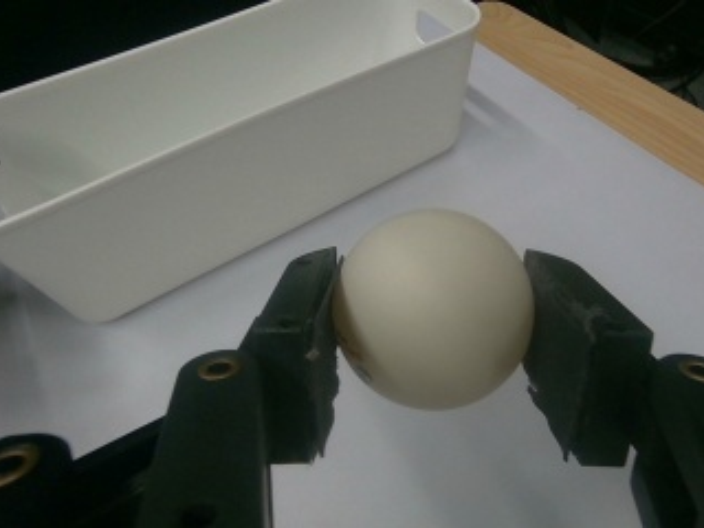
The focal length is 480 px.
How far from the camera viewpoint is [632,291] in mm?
258

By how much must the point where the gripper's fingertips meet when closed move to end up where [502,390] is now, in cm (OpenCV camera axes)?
(5.9, 5.7, 12.2)

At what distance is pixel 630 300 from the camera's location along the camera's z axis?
0.26 meters

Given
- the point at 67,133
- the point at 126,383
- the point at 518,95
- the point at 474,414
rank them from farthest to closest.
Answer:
the point at 518,95, the point at 67,133, the point at 126,383, the point at 474,414

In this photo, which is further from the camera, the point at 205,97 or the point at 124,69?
the point at 205,97

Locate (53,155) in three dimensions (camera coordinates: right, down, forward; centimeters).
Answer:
(-17.0, -6.3, 28.4)

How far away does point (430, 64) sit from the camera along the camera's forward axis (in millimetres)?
259

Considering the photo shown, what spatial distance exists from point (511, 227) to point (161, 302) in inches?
8.47

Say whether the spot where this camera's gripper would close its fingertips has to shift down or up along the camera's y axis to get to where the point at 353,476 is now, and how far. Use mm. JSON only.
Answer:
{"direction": "down", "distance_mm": 91}

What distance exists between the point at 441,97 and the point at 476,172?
63mm

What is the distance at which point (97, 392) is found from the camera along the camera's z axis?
0.26 m

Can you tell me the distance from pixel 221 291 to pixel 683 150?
0.35 metres

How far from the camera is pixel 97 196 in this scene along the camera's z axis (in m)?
0.21

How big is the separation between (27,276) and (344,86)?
0.568 feet

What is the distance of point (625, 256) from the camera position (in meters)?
0.27

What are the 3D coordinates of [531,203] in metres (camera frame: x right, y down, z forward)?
(0.116, -0.039, 0.302)

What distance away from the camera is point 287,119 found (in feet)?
0.78

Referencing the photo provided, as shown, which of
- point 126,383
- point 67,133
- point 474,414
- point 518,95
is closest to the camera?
point 474,414

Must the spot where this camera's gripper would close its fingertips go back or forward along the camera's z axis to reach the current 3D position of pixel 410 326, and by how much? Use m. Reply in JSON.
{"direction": "back", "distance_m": 0.040}

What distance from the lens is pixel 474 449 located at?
21.9cm

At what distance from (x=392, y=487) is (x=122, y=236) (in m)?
0.17

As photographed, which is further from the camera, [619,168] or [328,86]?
[619,168]

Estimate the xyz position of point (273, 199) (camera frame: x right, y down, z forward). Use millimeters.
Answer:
(-43, -36, 272)

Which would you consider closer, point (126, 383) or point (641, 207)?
point (126, 383)

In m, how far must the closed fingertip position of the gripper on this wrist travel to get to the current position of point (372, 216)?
0.20

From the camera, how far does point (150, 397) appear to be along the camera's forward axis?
25.3cm

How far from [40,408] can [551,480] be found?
255mm
